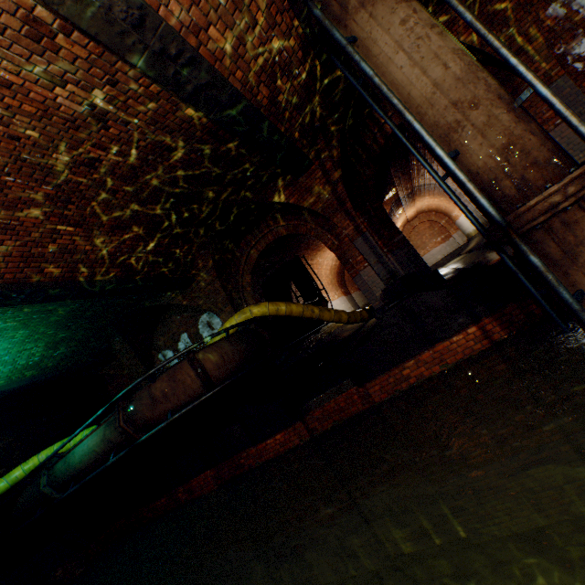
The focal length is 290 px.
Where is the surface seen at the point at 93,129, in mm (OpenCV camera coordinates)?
(-2761, -2266, 4062)

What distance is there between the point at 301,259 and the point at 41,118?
472 inches

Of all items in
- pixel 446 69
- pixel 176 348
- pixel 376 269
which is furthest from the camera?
pixel 176 348

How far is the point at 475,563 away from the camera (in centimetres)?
546

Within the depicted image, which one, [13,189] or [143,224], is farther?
[143,224]

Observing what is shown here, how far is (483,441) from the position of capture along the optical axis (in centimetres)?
542

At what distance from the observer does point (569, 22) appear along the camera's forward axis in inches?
242

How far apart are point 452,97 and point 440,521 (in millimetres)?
7584

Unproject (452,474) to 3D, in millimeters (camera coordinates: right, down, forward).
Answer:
(3101, 3546, 5688)

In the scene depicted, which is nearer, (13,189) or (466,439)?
(13,189)

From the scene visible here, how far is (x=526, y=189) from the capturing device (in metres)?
3.32

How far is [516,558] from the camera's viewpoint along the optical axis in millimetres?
5152

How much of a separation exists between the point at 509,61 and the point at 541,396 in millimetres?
5043

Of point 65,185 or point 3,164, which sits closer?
point 3,164

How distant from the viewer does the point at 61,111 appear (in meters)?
3.65

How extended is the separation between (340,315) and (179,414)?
497 centimetres

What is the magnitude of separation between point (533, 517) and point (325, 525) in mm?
4151

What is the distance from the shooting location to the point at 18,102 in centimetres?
336

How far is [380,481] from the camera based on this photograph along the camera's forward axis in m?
6.47

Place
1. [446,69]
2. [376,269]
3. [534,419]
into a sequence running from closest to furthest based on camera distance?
1. [446,69]
2. [534,419]
3. [376,269]

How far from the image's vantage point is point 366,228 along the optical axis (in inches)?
317

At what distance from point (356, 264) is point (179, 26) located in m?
6.21

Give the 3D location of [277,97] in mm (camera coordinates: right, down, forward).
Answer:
(-270, -3490, 5230)
